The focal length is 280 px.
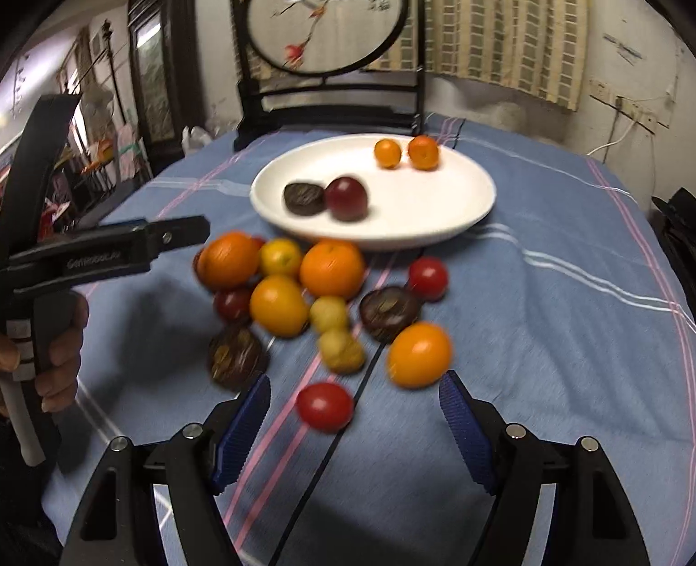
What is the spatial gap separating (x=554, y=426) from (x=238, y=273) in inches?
8.93

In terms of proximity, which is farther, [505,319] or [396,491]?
[505,319]

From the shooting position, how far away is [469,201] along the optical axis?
0.871ft

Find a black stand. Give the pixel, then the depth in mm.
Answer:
[329, 115], 454 mm

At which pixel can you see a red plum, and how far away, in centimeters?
(346, 198), 24.0 centimeters

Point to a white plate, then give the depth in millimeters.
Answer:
[445,229], 196 millimeters

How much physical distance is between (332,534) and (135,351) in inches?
8.04

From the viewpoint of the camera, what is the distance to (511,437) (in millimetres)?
64

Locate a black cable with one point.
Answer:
(328, 452)

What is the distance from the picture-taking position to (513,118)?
810mm

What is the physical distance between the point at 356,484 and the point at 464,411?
0.08m

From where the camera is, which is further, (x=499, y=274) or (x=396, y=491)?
(x=499, y=274)

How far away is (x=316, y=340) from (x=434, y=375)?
3.17 inches

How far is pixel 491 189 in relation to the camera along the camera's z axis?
24.5 cm

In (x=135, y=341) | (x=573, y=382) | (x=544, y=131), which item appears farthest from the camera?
(x=544, y=131)

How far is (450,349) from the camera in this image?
5.66 inches

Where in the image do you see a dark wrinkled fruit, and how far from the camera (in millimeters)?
(303, 198), 259 millimeters

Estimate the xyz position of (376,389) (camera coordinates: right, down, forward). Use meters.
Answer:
(0.017, 0.063, 0.157)

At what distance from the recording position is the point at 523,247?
0.773 ft

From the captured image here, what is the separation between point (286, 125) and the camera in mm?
496

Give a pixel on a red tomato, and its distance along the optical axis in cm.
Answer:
[325,405], 13.0 cm

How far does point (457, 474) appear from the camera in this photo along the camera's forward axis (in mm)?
115

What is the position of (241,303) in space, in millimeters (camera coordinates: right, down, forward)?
(-74, 14, 184)
